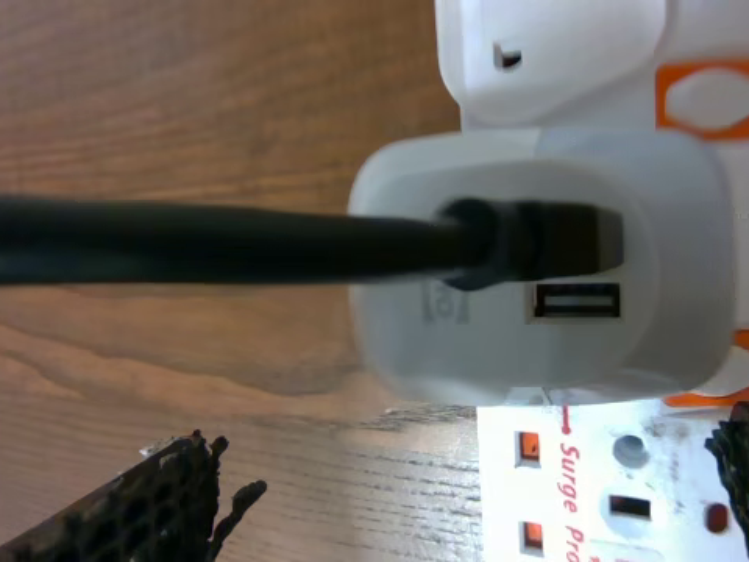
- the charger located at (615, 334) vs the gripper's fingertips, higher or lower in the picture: higher
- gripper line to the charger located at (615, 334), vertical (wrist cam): up: 3 centimeters
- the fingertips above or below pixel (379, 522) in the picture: above
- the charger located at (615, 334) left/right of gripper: right
